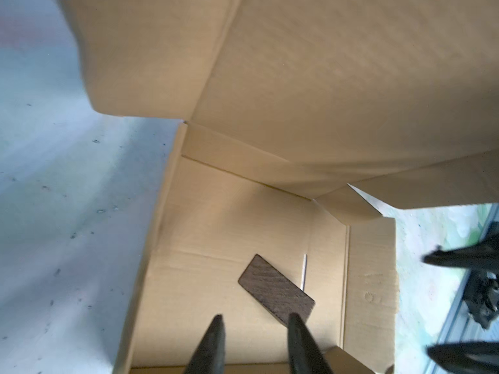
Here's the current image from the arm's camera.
> After flipping this image so left swaps with right, is the box located at <402, 92> on the right or left?
Left
> If I add a logo on one half, which half makes it overlap the part of the box located at <402, 92>, left or right?
Right
